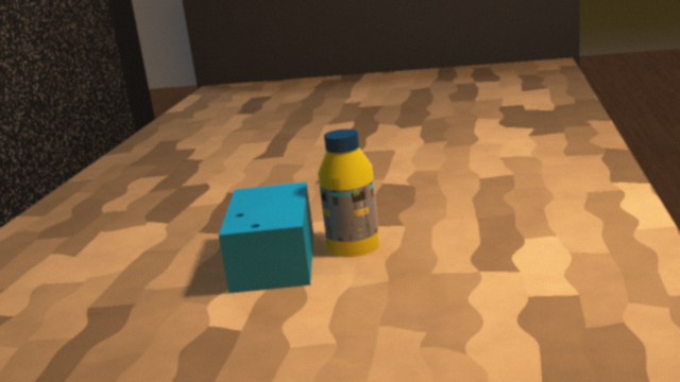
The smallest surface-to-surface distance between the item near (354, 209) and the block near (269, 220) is 13 millimeters.
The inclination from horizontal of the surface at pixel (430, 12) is 90 deg.
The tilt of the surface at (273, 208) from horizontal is 0 deg.
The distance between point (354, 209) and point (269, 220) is 77 millimeters.
